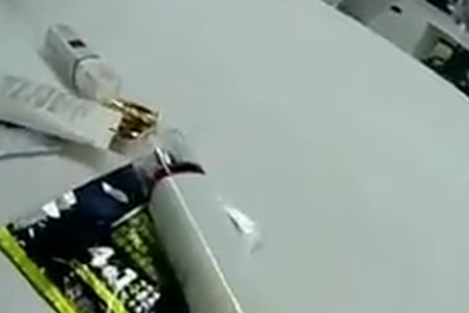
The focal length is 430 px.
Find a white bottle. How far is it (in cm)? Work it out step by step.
Pixel: (204, 242)
Endpoints: (169, 262), (240, 236)
Size in pixels = sqrt((240 - 169)^2 + (262 - 236)^2) = 76 px
True size ≈ 4.6 cm
Depth = focal length * true size / size in pixels = 430 * 4.6 / 76 = 26.0 cm
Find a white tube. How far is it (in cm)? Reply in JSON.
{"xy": [31, 104], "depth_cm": 31.1}
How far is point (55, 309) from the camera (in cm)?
22.9
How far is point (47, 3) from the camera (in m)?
0.52
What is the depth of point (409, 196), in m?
0.46
